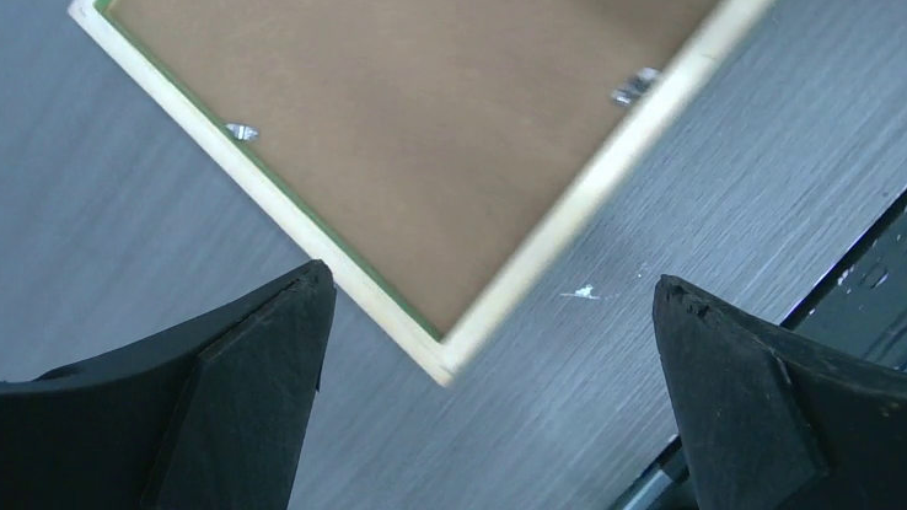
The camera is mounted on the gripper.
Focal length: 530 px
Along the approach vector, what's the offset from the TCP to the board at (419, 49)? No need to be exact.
20 centimeters.
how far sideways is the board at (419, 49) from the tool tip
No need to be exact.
Left: 5 centimeters.
